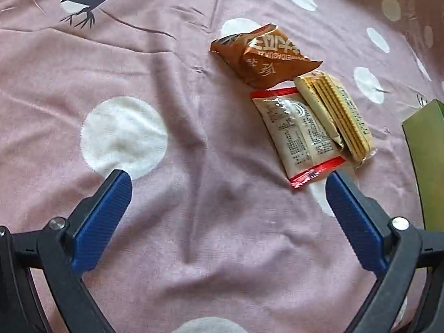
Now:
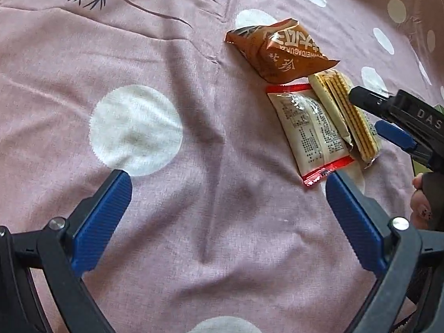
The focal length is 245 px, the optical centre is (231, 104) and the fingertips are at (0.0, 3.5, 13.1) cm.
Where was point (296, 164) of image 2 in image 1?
[283, 167]
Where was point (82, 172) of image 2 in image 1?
[74, 177]
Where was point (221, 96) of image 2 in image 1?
[206, 103]
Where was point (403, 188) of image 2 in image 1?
[403, 187]
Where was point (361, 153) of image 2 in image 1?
[353, 153]
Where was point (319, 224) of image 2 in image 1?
[309, 226]
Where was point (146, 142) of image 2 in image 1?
[132, 149]
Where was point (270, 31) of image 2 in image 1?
[250, 38]
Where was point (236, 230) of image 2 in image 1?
[220, 232]
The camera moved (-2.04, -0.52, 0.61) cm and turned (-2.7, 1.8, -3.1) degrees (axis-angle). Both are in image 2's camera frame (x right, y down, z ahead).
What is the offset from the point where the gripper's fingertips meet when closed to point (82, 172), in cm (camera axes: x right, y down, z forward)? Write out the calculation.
Match in image 1: (74, 177)
Lens distortion: too large to triangulate
Estimated depth ≈ 12.7 cm
Right of the camera ≈ -9.2 cm
Down from the camera ≈ 4.2 cm
Offset = (right, down, depth) - fingertips = (-9.2, 4.2, 12.7) - (0.0, 3.5, 13.1) = (-9.2, 0.7, -0.4) cm
If I closed now, would that point be between the fingertips? no
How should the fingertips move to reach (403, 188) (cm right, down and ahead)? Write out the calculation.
Match in image 1: (403, 187)
Lens distortion: too large to triangulate
Estimated depth ≈ 24.5 cm
Right of the camera ≈ 22.4 cm
Down from the camera ≈ 11.0 cm
Offset = (right, down, depth) - fingertips = (22.4, 11.0, 24.5) - (0.0, 3.5, 13.1) = (22.4, 7.5, 11.4) cm
If I closed now, would that point be between the fingertips? no
